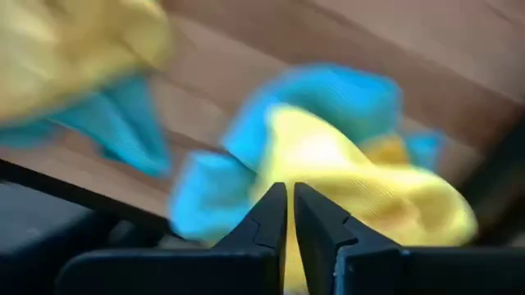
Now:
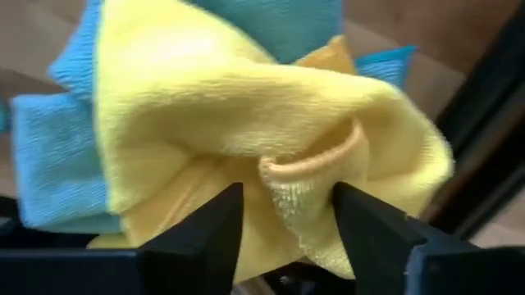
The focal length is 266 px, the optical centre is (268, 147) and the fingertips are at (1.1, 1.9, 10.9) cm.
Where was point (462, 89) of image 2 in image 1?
[479, 166]
